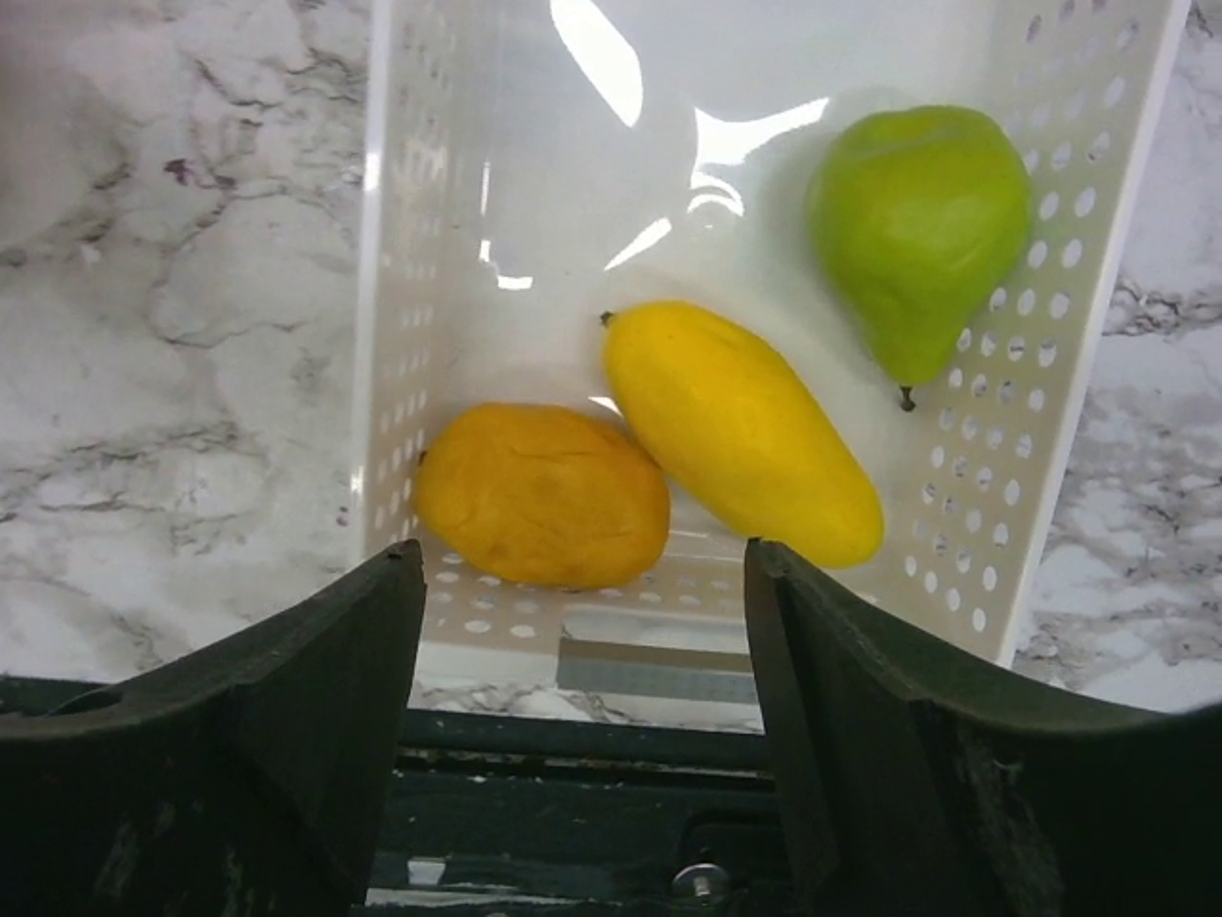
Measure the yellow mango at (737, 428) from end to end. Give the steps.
Actual size ~ 12.1 cm
Opposite edges: (621, 312), (868, 559)
Size in pixels = sqrt((868 - 621)**2 + (559 - 312)**2) = 349 px
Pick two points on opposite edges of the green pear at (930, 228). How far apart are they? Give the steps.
Actual size ~ 7.0 cm
Opposite edges: (865, 119), (977, 307)
Size in pixels = sqrt((977 - 865)**2 + (307 - 119)**2) = 219 px
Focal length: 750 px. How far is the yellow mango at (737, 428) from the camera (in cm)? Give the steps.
Depth = focal length * actual size / size in pixels = 750 * 12.1 / 349 = 26.0 cm
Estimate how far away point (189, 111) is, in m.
0.264
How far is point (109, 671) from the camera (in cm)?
31.3
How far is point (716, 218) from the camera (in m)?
0.278
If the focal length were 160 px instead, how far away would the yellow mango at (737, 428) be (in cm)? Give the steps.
Depth = focal length * actual size / size in pixels = 160 * 12.1 / 349 = 5.5 cm
